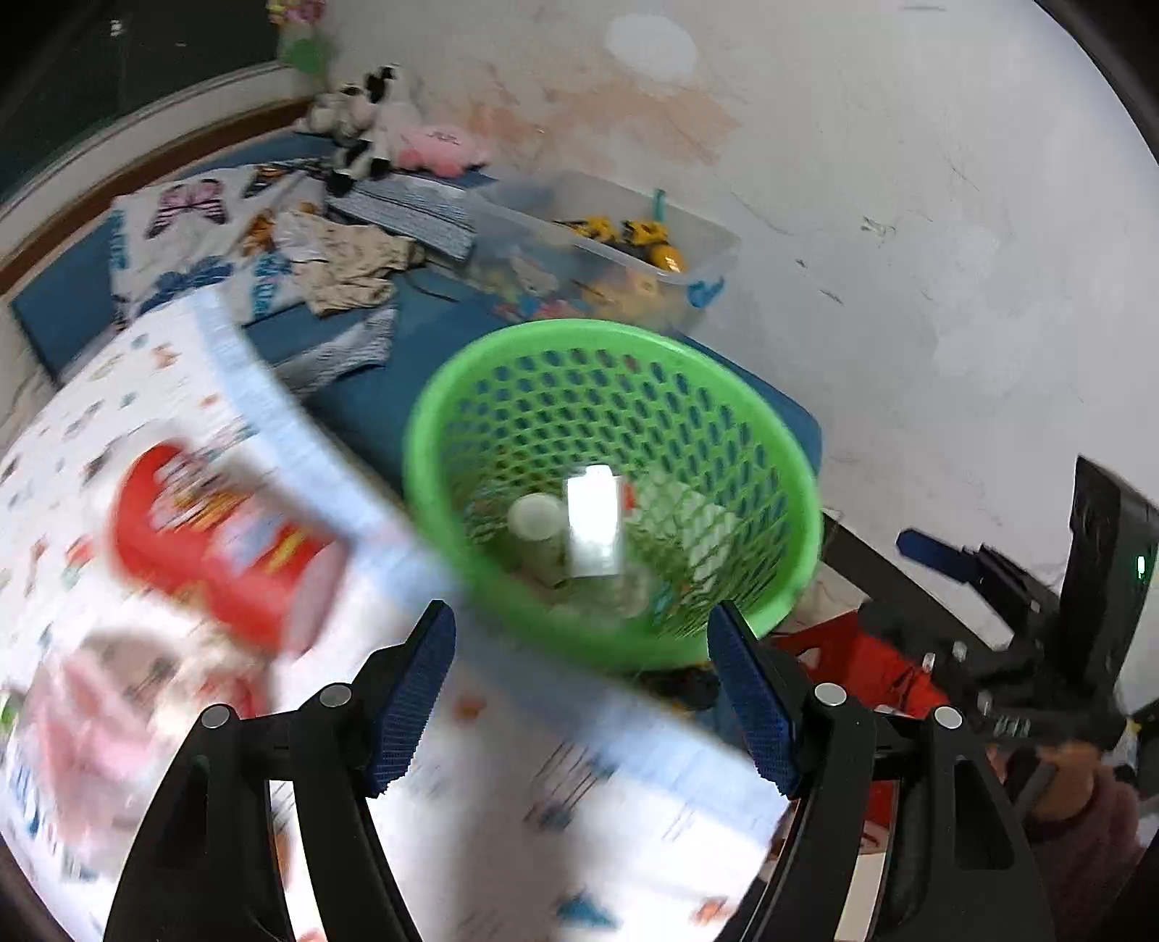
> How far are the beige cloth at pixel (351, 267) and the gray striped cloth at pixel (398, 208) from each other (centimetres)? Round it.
19
